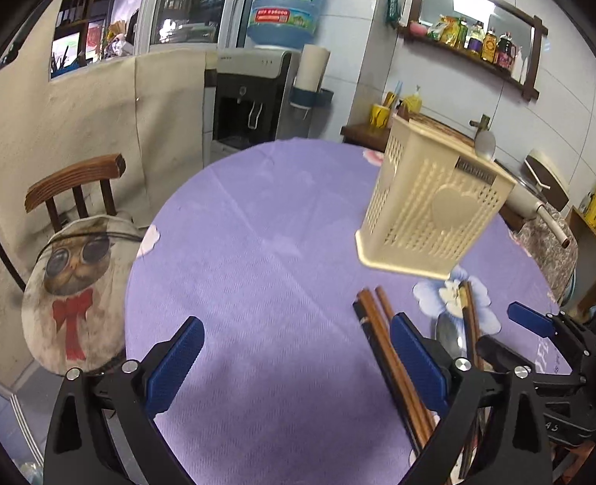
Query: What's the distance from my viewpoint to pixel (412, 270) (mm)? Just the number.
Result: 254
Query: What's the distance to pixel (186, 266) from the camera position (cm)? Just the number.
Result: 21.0
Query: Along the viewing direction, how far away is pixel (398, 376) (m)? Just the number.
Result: 0.156
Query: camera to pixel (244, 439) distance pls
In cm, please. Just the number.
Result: 11.1
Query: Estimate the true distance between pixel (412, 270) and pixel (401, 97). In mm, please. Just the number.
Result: 1138
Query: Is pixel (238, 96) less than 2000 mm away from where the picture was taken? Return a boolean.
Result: True
